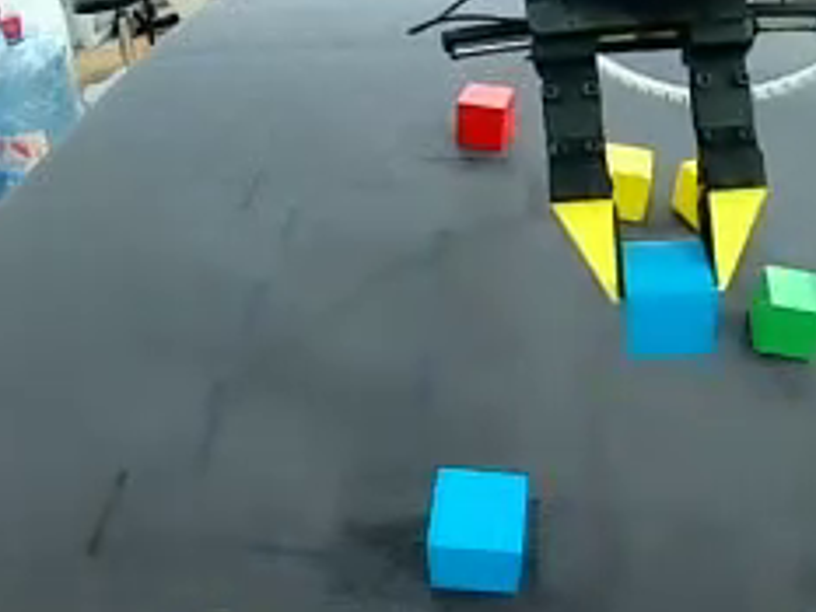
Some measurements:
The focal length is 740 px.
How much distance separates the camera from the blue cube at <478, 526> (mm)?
Its depth is about 230 mm.
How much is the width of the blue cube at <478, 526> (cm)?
3.1 cm, roughly.
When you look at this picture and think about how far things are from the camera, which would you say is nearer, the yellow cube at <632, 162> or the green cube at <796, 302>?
Going with the green cube.
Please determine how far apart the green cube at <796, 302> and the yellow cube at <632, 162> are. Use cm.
Estimated: 12.5 cm.
